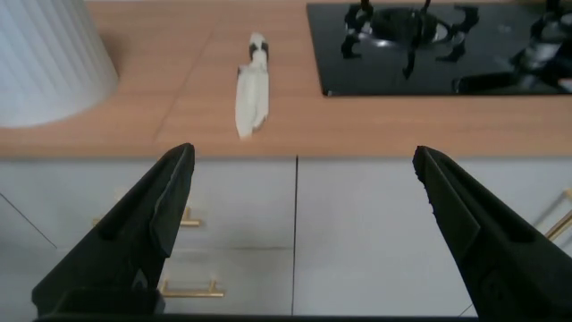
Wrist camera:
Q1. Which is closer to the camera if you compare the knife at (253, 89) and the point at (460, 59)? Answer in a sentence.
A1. I'd say the knife at (253, 89).

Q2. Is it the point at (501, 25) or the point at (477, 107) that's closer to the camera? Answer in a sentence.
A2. The point at (477, 107) is closer.

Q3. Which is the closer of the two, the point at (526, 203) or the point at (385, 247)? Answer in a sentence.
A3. The nearer one is the point at (526, 203).

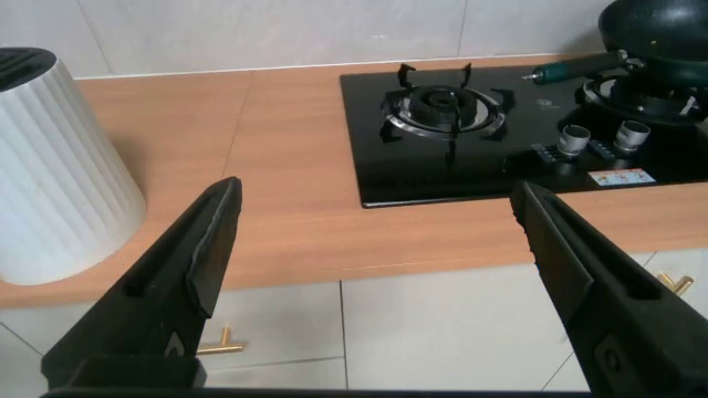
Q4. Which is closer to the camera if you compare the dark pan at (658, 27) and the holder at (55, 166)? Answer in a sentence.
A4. I'd say the holder.

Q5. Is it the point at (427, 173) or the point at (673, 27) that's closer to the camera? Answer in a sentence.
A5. The point at (427, 173) is closer.

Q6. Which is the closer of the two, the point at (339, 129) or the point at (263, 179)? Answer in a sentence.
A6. The nearer one is the point at (263, 179).

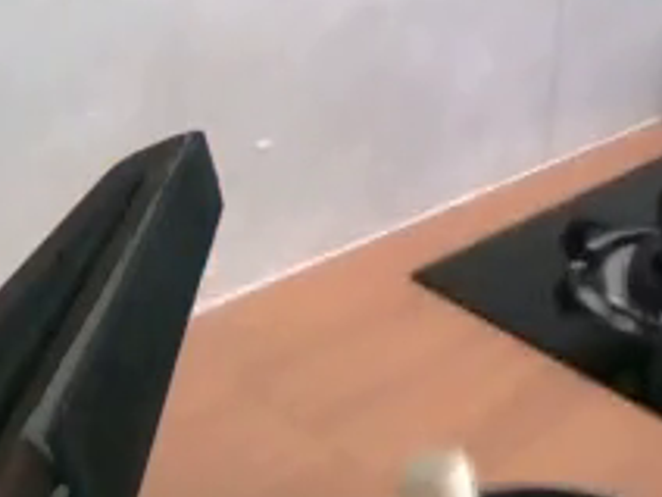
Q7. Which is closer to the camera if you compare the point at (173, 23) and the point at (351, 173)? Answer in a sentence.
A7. I'd say the point at (173, 23).

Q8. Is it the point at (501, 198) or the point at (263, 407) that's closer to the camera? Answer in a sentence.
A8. The point at (263, 407) is closer.

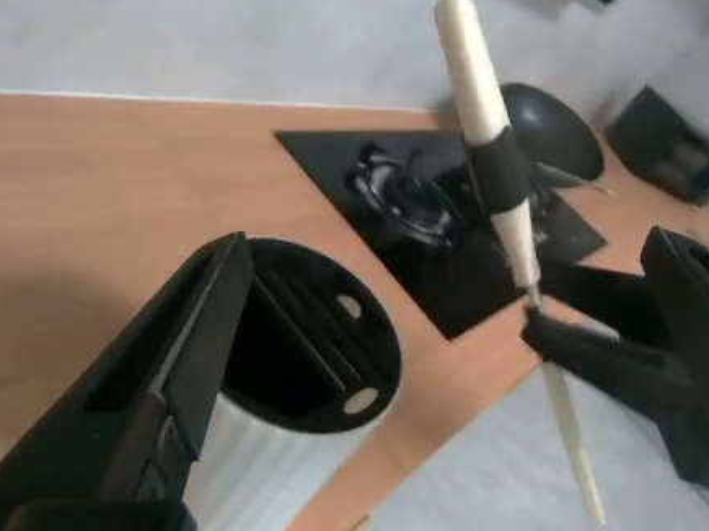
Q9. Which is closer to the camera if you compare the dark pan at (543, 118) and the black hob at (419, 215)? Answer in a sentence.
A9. I'd say the black hob.

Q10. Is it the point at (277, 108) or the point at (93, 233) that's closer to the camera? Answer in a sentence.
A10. The point at (93, 233) is closer.

